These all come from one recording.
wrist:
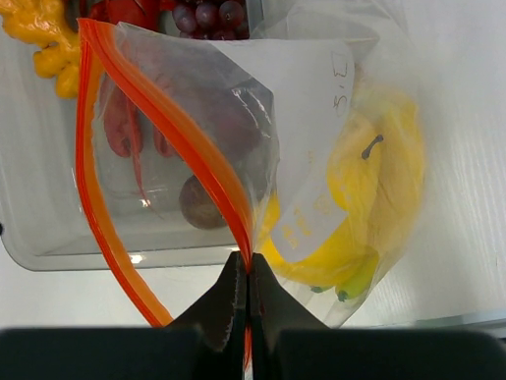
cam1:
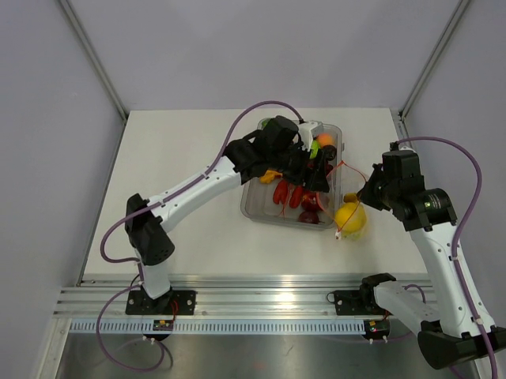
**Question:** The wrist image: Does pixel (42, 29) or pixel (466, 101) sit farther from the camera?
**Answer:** pixel (42, 29)

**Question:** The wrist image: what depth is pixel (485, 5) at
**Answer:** 32.1 cm

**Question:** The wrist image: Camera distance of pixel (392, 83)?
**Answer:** 34.0 cm

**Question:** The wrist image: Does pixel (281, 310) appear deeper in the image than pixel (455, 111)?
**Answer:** no

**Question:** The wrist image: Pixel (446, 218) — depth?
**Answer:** 34.4 cm

